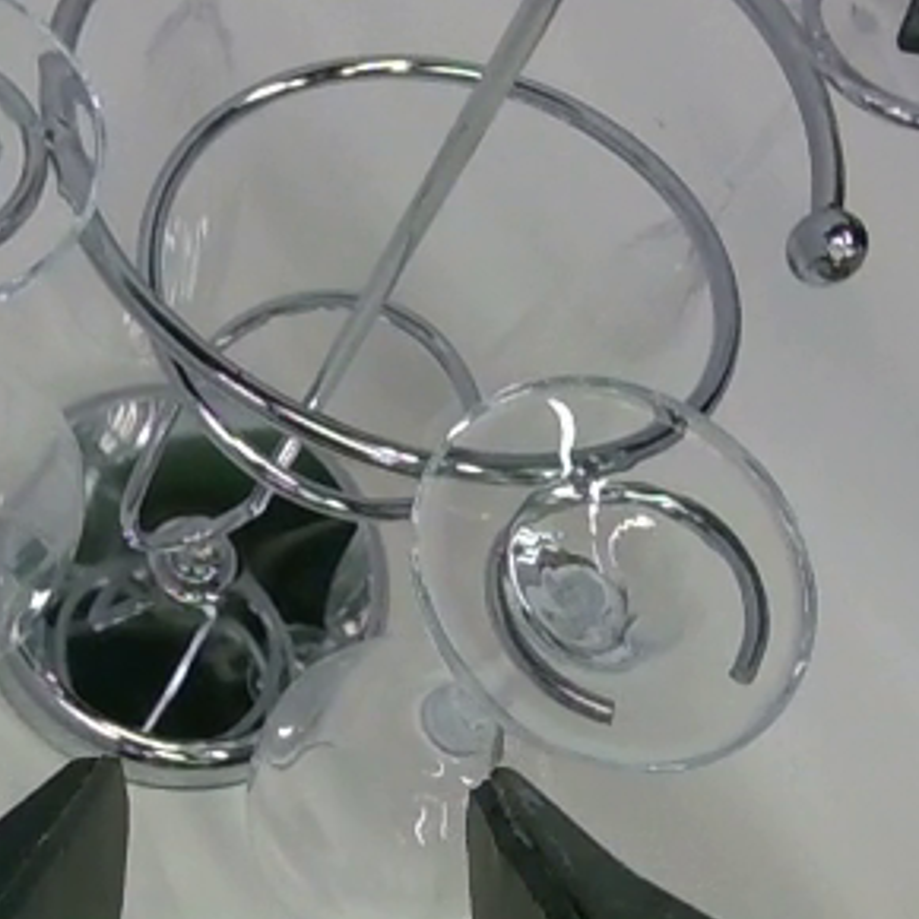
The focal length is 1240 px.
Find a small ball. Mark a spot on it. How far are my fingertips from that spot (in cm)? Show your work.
Where the fingertips would meet: at (290, 798), depth ≈ 14.9 cm
Small ball: at (825, 248), depth ≈ 21.9 cm
Ahead = object depth - fingertip depth = 21.9 - 14.9 = 7.0 cm
Right of the fingertips ≈ 9.6 cm
Down from the fingertips ≈ -8.9 cm
Straight-line distance = √(ahead² + right² + down²) = √(7.0² + 9.6² + (-8.9)²) = 14.8 cm
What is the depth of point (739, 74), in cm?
59.7
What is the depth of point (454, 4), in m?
0.567
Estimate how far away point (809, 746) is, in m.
0.482
